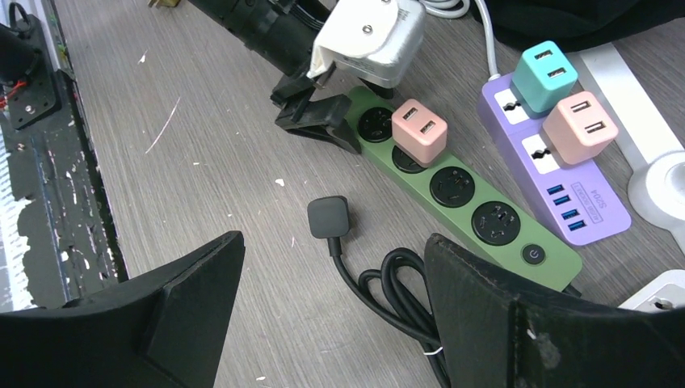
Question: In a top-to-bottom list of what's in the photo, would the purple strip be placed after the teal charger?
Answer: Yes

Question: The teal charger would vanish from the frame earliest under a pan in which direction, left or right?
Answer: Left

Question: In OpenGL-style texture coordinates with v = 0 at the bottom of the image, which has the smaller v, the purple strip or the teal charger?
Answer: The purple strip

